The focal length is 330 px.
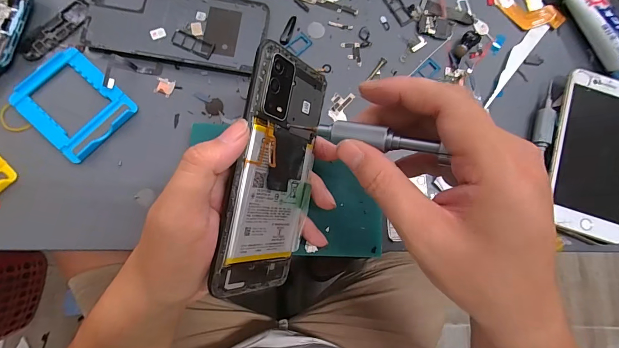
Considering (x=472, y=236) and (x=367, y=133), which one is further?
(x=367, y=133)

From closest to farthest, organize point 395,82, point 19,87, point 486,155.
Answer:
point 486,155 → point 395,82 → point 19,87

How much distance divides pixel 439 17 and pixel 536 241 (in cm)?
26.0

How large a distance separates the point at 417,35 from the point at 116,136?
301 millimetres

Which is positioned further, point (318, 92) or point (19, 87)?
point (19, 87)

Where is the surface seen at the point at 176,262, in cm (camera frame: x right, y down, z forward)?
(-7.2, 4.8, 17.7)

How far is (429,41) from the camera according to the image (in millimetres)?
328

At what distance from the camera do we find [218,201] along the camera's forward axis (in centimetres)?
20.2

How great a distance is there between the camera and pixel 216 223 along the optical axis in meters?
0.20

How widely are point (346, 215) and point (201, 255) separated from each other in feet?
0.43

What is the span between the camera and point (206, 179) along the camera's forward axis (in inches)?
7.12

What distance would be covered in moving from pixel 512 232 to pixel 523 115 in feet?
0.76

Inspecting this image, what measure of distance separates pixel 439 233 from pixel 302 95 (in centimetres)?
13.3

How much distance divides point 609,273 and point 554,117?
3.882ft

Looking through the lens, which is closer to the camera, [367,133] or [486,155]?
[486,155]

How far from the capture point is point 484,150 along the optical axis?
0.15 meters

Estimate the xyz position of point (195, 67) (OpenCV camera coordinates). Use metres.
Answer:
(-0.104, -0.098, 0.299)

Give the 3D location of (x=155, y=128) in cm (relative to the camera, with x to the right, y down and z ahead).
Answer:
(-13.7, -4.0, 29.2)

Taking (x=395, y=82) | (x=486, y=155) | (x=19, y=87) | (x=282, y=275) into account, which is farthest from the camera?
(x=19, y=87)

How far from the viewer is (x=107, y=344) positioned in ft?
0.71

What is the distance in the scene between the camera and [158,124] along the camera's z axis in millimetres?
292

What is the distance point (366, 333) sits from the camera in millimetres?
492

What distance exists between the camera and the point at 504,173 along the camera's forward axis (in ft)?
0.48
